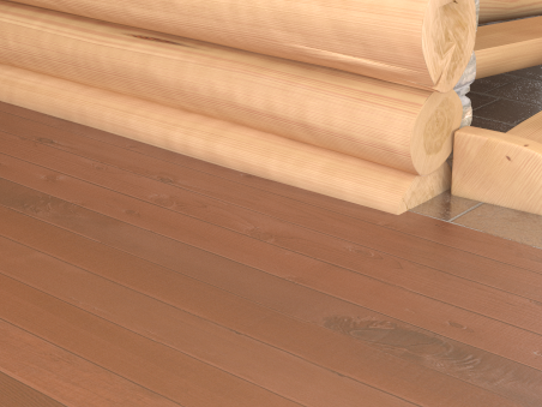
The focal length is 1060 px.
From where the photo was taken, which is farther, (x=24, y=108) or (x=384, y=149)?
(x=24, y=108)

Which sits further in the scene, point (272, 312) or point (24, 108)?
point (24, 108)

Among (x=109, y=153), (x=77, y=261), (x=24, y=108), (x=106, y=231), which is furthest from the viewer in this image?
(x=24, y=108)

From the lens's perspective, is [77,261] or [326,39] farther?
[326,39]

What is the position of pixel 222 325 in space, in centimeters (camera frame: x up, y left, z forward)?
(-38, 15, 328)

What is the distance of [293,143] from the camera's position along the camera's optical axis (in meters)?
4.47

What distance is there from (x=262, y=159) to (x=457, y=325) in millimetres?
1495

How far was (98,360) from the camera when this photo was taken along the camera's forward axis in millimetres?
3098

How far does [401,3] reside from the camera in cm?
381

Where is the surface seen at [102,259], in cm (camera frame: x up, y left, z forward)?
(-20, 58, 375)

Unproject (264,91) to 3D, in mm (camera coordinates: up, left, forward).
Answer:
(462, 25, 4449)

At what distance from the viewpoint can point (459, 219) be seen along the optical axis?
4.04 metres

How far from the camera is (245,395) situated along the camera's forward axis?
9.52ft

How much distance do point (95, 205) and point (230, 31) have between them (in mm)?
911

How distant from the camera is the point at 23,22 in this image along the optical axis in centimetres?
547

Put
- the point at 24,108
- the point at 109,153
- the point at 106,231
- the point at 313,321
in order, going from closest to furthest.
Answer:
the point at 313,321 → the point at 106,231 → the point at 109,153 → the point at 24,108

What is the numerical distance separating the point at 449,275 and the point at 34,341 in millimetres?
1367

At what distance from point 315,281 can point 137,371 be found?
0.77 meters

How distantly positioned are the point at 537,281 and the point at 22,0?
3.10 metres

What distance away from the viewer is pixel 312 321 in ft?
10.8

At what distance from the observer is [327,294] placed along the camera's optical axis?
3.46 m

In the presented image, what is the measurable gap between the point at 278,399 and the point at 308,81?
5.85 ft

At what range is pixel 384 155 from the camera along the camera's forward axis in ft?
13.4
